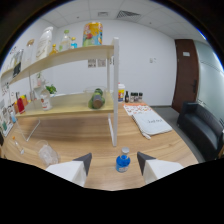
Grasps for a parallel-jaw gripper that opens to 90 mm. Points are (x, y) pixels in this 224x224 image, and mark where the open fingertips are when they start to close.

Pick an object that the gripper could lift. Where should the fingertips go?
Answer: [[111, 155], [135, 162]]

